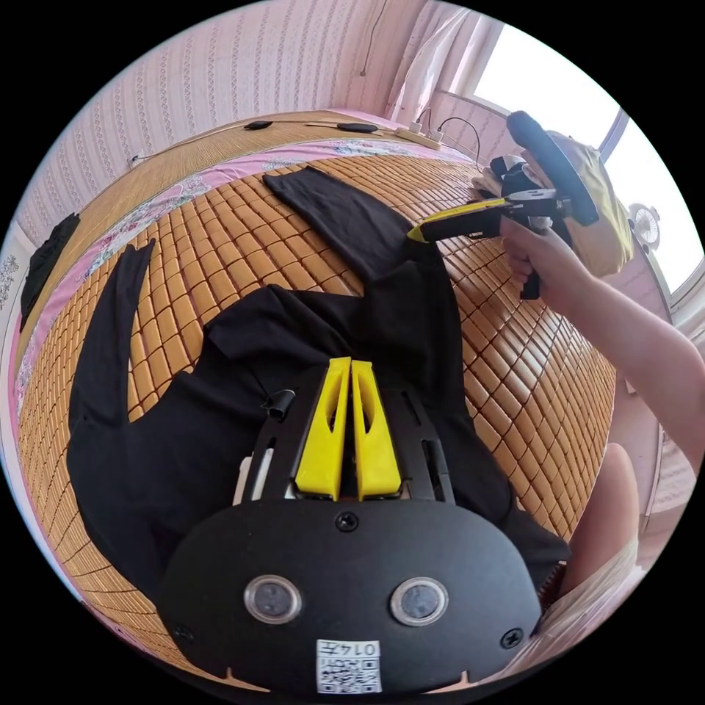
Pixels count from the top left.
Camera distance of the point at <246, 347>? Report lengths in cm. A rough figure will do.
20 centimeters
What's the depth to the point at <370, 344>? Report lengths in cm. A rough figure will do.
22 centimeters
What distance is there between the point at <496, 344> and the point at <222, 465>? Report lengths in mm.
371 millimeters
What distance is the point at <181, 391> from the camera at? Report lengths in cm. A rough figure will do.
17 centimeters
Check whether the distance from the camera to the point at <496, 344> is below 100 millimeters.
No
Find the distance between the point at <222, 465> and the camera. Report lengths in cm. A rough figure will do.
16 centimeters
